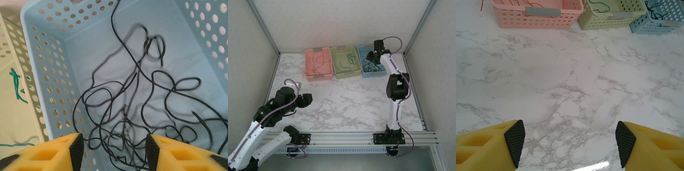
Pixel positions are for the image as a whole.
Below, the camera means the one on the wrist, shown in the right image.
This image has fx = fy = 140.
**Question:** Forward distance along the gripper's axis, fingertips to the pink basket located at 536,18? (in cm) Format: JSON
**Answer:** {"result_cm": 29.3}

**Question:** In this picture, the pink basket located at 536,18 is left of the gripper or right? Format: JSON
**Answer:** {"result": "left"}

